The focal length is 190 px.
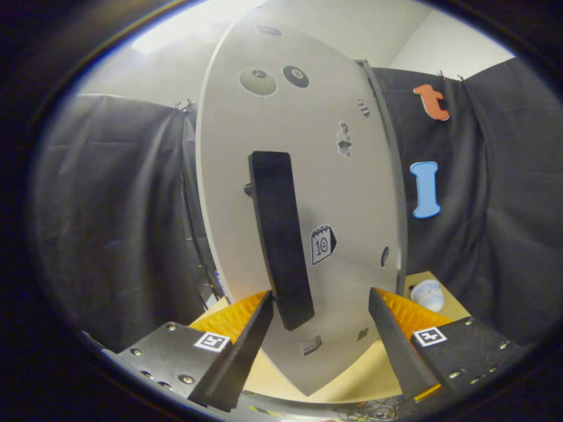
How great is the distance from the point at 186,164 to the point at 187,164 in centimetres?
1.4

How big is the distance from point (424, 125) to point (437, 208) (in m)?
0.47

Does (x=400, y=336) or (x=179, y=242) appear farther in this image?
(x=179, y=242)

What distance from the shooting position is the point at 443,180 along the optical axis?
652mm

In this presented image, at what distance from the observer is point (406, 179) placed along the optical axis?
28.01 inches

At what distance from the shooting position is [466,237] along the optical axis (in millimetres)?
642

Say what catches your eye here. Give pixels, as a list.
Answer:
- white cabinet door (322,193)
- wooden tabletop (351,375)

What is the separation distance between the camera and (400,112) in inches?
25.88

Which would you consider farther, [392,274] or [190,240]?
[190,240]

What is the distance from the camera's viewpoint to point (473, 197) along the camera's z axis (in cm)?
59.5

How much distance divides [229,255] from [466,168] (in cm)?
106.4

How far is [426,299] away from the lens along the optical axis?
476 millimetres

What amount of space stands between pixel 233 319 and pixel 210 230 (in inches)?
2.67

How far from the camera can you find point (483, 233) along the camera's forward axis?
0.59 metres

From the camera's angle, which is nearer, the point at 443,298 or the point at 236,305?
the point at 236,305

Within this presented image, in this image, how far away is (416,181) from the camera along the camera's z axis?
695 millimetres

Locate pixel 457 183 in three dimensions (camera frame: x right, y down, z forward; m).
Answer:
(0.822, -0.171, 0.625)

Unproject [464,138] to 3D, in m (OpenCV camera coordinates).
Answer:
(0.872, -0.447, 0.556)
